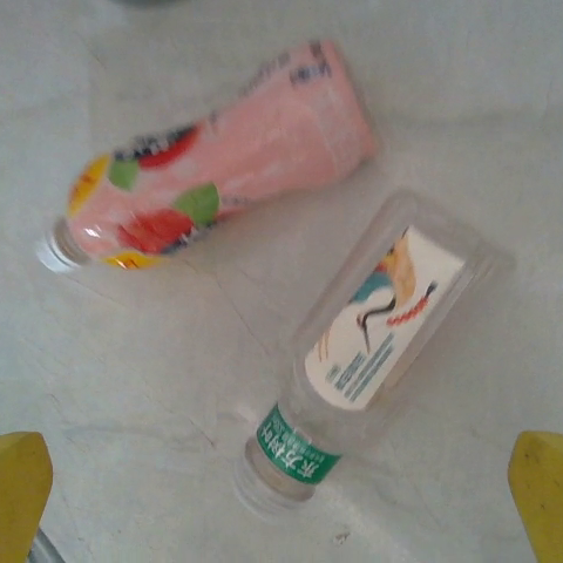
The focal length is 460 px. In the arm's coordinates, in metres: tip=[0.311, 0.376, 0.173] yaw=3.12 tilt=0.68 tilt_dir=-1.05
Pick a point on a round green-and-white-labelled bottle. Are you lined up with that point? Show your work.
Round green-and-white-labelled bottle: at (384, 329)
Going straight down, the gripper lands at: (374, 394)
Offset right in the image ≈ 0.004 m
Offset up in the image ≈ 0.025 m
Image right, in the arm's axes = (cos(yaw), sin(yaw)) = (cos(3.12), sin(3.12)) = (-1.000, 0.022)
Image up, in the arm's axes = (-sin(yaw), cos(yaw)) = (-0.022, -1.000)
Move = offset right × image right + offset up × image up = 0.004 × (-1.000, 0.022) + 0.025 × (-0.022, -1.000) = (-0.005, -0.025) m
New position = tip + move = (0.311, 0.376) + (-0.005, -0.025) = (0.306, 0.351) m
Length of the move = √((-0.005)² + (-0.025)²) = 0.025 m
Lined up (within 0.02 m)? 0.025 ≥ 0.02, so no
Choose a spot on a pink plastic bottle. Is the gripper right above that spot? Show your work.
Pink plastic bottle: at (221, 163)
Going straight down, the gripper lands at: (374, 394)
Offset right in the image ≈ -0.069 m
Offset up in the image ≈ 0.106 m
Image right, in the arm's axes = (cos(yaw), sin(yaw)) = (cos(3.12), sin(3.12)) = (-1.000, 0.022)
Image up, in the arm's axes = (-sin(yaw), cos(yaw)) = (-0.022, -1.000)
Move = offset right × image right + offset up × image up = -0.069 × (-1.000, 0.022) + 0.106 × (-0.022, -1.000) = (0.067, -0.108) m
New position = tip + move = (0.311, 0.376) + (0.067, -0.108) = (0.378, 0.268) m
Length of the move = √(0.067² + (-0.108)²) = 0.127 m
Lined up (within 0.02 m)? 0.127 ≥ 0.02, so no
